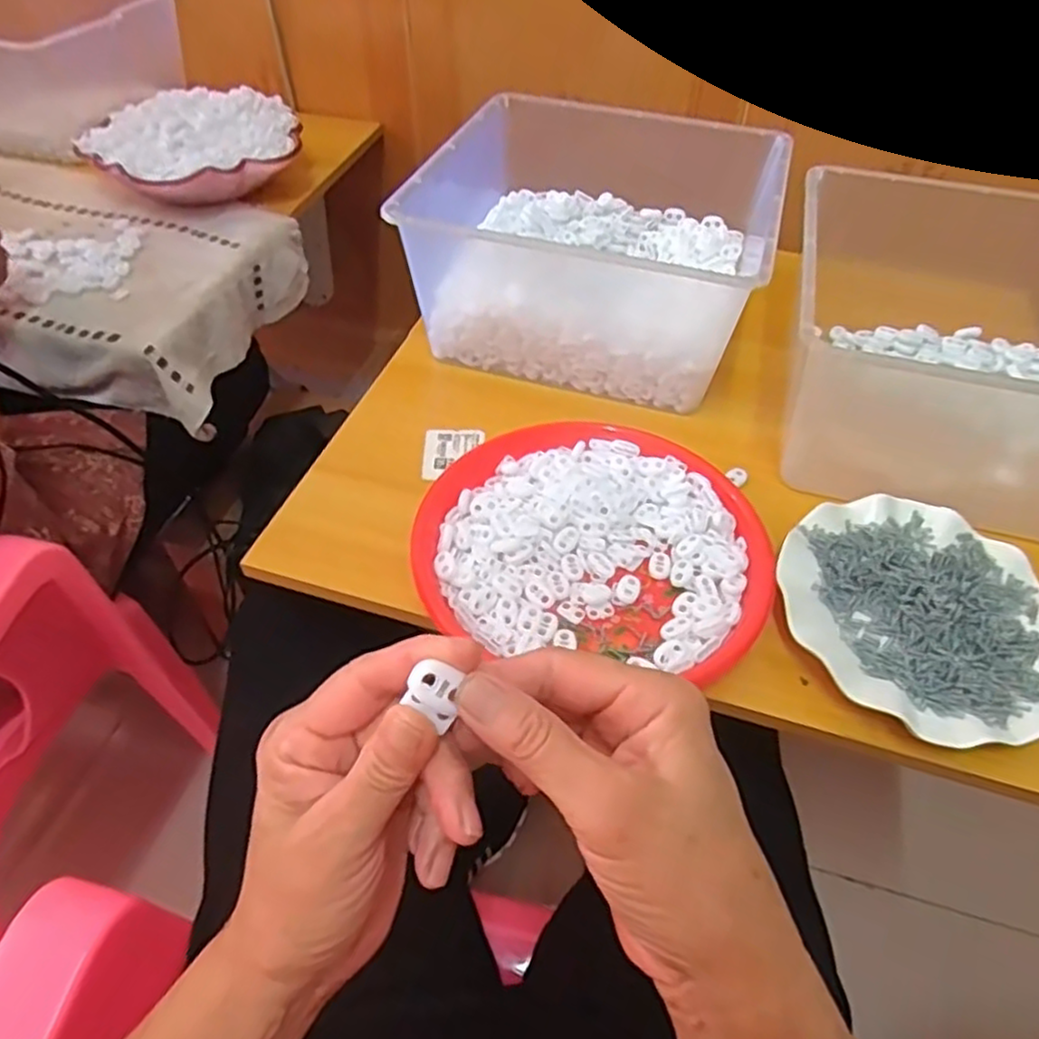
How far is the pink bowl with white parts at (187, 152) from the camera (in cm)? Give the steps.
Endpoints: (73, 142), (302, 143)
Real size ≈ 27.1 cm
Size in pixels = √((302 - 73)² + (143 - 142)²) = 229 px
Focal length ≈ 710 px
Depth = focal length × real size / size in pixels = 710 × 27.1 / 229 = 84.0 cm
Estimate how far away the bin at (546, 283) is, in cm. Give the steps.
Endpoints: (382, 213), (772, 273)
Real size ≈ 35.4 cm
Size in pixels = √((772 - 382)² + (273 - 213)²) = 395 px
Depth = focal length × real size / size in pixels = 710 × 35.4 / 395 = 63.6 cm
